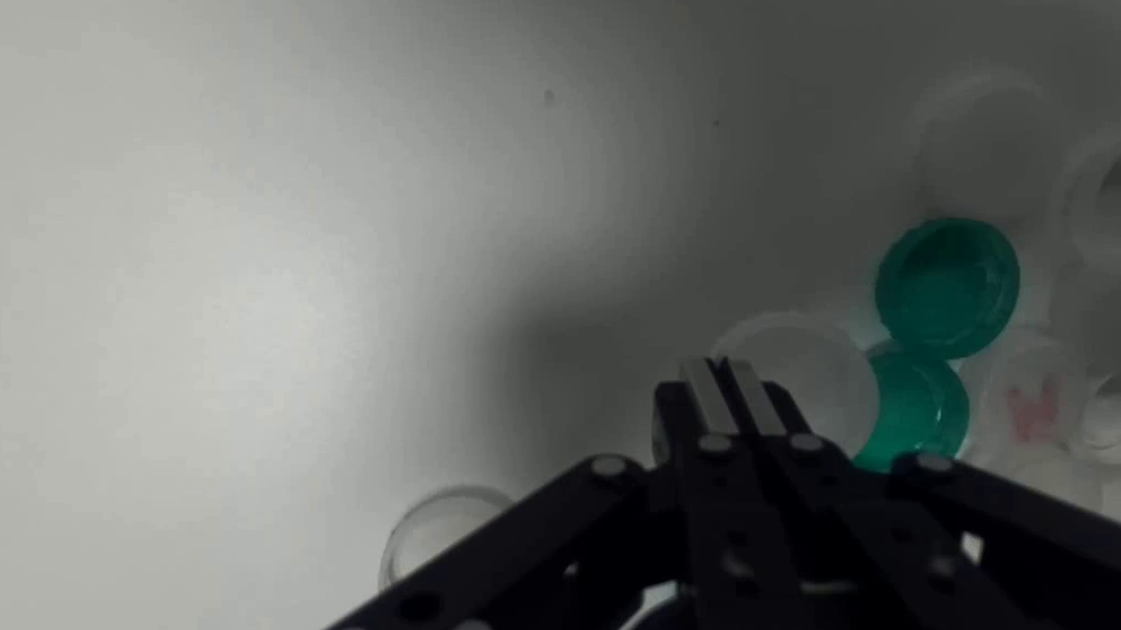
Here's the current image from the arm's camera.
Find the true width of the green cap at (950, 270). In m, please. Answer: Approx. 0.042 m.
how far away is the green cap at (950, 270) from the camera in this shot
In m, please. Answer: Approx. 0.221 m.
